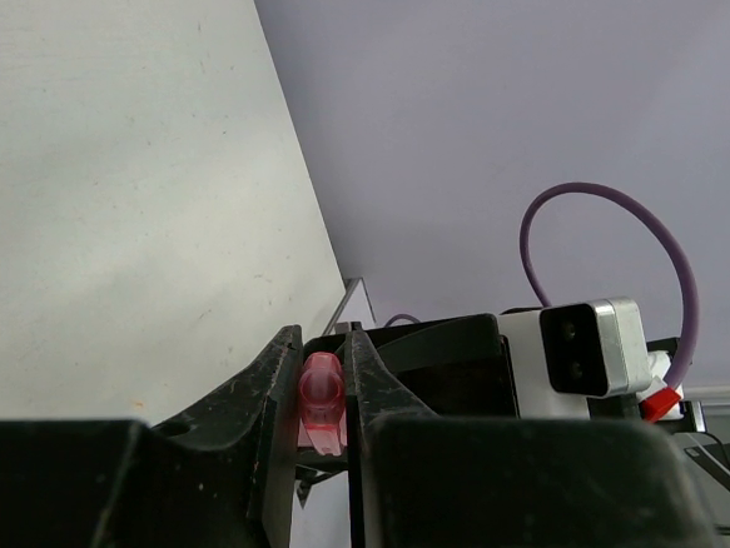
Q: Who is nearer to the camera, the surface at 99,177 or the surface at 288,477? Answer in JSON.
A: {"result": "surface at 288,477"}
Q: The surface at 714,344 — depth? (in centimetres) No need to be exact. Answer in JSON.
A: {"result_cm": 74}
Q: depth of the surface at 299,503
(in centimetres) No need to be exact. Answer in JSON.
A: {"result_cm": 58}
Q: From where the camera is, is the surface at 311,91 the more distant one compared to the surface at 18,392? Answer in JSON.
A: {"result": true}
